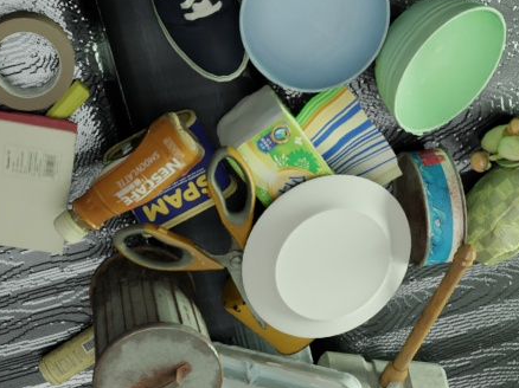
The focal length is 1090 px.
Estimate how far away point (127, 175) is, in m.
1.062
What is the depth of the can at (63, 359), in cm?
124.9
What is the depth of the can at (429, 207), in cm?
119.7
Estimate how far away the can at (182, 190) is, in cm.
115.7
